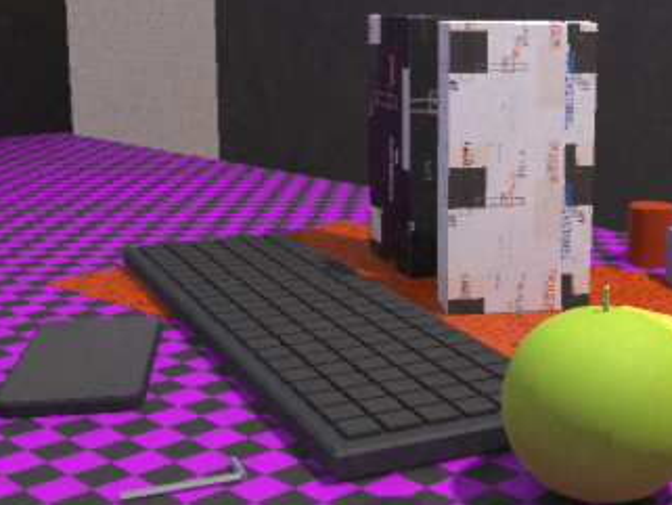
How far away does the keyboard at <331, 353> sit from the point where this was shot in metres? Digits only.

0.591

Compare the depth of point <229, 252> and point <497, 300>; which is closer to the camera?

point <497, 300>

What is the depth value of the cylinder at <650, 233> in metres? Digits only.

0.828

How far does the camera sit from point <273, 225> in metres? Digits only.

1.016

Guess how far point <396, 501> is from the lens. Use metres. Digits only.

0.404

